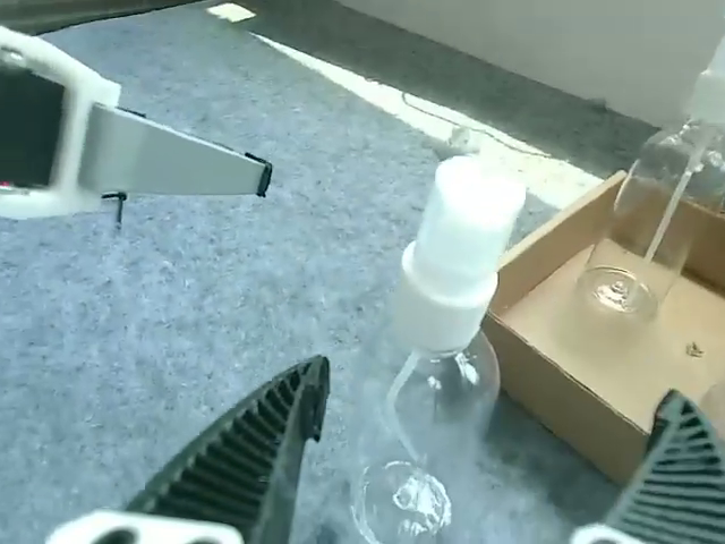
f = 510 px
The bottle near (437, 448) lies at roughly 0.14 m from the camera.
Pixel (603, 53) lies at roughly 0.43 m from the camera.
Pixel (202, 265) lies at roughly 0.28 m from the camera.
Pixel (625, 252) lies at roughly 0.25 m from the camera.
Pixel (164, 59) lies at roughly 0.48 m from the camera.
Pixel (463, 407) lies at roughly 0.13 m from the camera.
